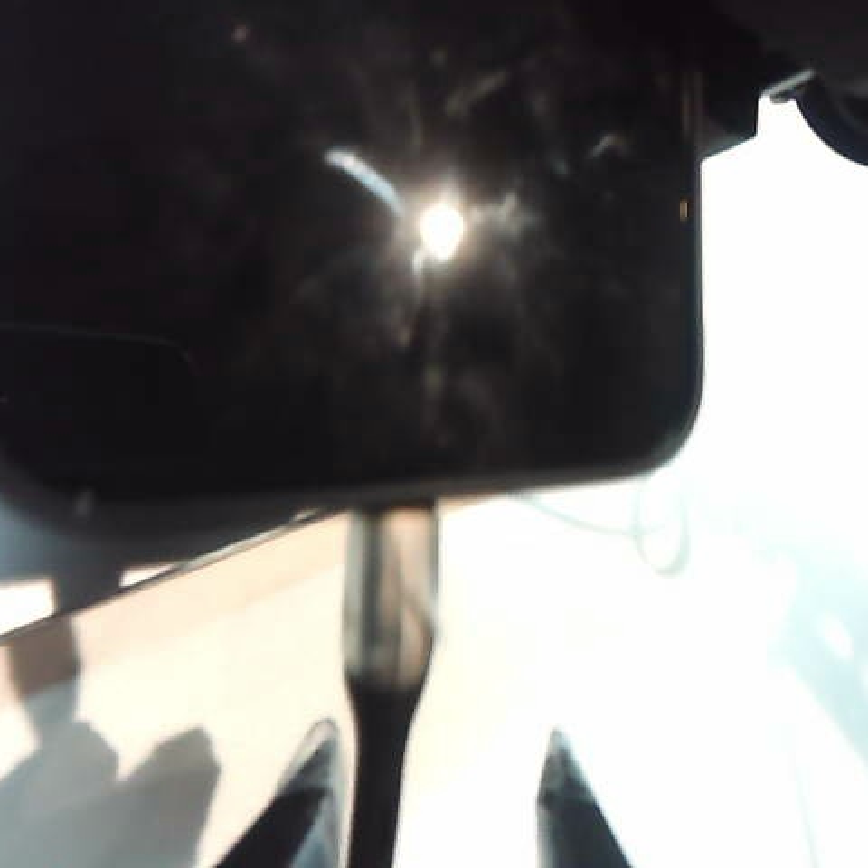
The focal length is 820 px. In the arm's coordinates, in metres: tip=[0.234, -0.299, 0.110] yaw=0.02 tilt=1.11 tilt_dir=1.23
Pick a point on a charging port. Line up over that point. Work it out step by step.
Charging port: at (391, 494)
Where the gripper would land: (216, 802)
Error right in the image: about -0.019 m (measured parallel to the ground, though from here the point appears right of the landing spot)
Error up in the image: about 0.022 m
Image right, in the arm's axes = (cos(yaw), sin(yaw)) = (cos(0.02), sin(0.02)) = (1.000, 0.020)
Image up, in the arm's axes = (-sin(yaw), cos(yaw)) = (-0.020, 1.000)
Move = error right * image right + error up * image up = -0.019 * (1.000, 0.020) + 0.022 * (-0.020, 1.000) = (-0.019, 0.022) m
Target = tip + move = (0.234, -0.299) + (-0.019, 0.022) = (0.215, -0.277) m
Length of the move = sqrt((-0.019)^2 + 0.022^2) = 0.029 m
Lined up before moving (within 0.02 m)? 0.029 >= 0.02, so no
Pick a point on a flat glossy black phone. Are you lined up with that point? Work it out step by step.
Flat glossy black phone: at (328, 235)
Where the gripper would land: (216, 802)
Error right in the image: about -0.032 m (measured parallel to the ground, though from here the point appears right of the landing spot)
Error up in the image: about 0.042 m
Image right, in the arm's axes = (cos(yaw), sin(yaw)) = (cos(0.02), sin(0.02)) = (1.000, 0.020)
Image up, in the arm's axes = (-sin(yaw), cos(yaw)) = (-0.020, 1.000)
Move = error right * image right + error up * image up = -0.032 * (1.000, 0.020) + 0.042 * (-0.020, 1.000) = (-0.033, 0.041) m
Target = tip + move = (0.234, -0.299) + (-0.033, 0.041) = (0.201, -0.258) m
Length of the move = sqrt((-0.033)^2 + 0.041^2) = 0.053 m
Lined up (within 0.02 m)? 0.053 >= 0.02, so no
